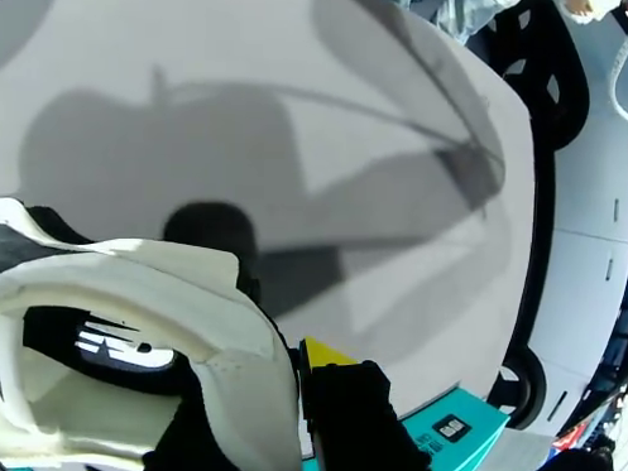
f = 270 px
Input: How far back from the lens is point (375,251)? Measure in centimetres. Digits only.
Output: 26.5
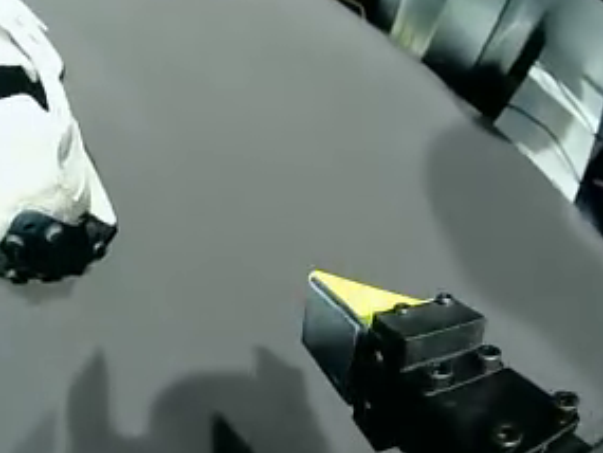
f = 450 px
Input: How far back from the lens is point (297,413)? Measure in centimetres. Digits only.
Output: 24.3
